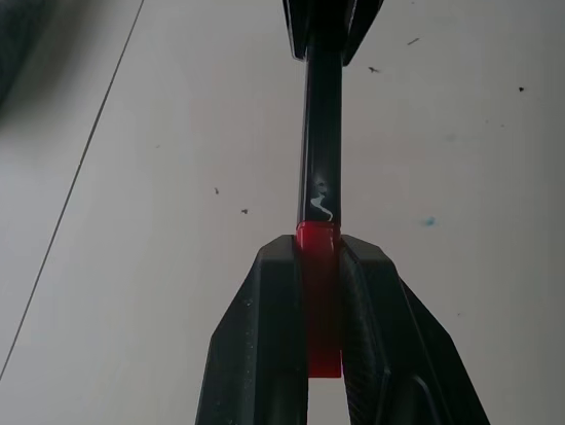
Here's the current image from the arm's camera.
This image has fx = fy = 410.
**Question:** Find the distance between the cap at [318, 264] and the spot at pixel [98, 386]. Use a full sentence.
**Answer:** The distance separating the cap at [318, 264] and the spot at pixel [98, 386] is roughly 5.1 in.

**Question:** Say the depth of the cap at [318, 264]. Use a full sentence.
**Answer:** The camera depth at the cap at [318, 264] is 3.5 in.

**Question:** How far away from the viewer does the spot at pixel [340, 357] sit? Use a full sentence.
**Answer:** Along the camera's viewing axis, the spot at pixel [340, 357] is 3.3 in out.

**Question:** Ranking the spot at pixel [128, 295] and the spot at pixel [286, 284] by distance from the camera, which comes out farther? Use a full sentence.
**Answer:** Of the spot at pixel [128, 295] and the spot at pixel [286, 284], the one sitting further away is the spot at pixel [128, 295].

